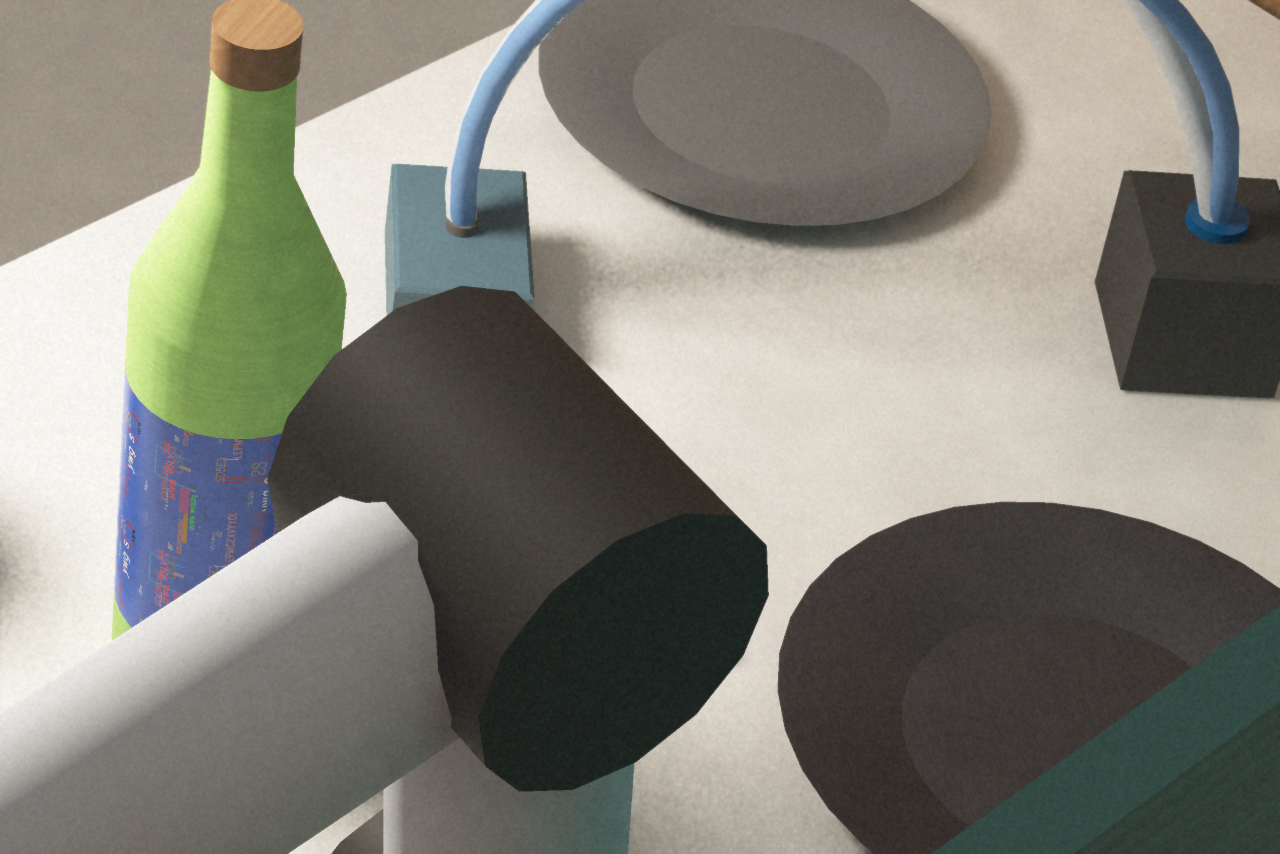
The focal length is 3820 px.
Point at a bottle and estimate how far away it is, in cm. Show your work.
Position in the image: (222, 327)
Opposite edges: (127, 316), (343, 328)
Apparent span = sqrt((343 - 127)^2 + (328 - 316)^2) = 216 px
Real span ≈ 7.5 cm
Distance from the camera = focal length * real span / apparent span = 3820 * 7.5 / 216 = 132.6 cm
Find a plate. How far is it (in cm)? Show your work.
Position in the image: (770, 103)
Opposite edges: (554, 113), (990, 113)
Apparent span = 990 - 554 = 436 px
Real span ≈ 20.4 cm
Distance from the camera = focal length * real span / apparent span = 3820 * 20.4 / 436 = 178.7 cm
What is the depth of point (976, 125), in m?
1.754
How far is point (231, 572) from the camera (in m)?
0.993
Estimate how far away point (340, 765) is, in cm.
97.9
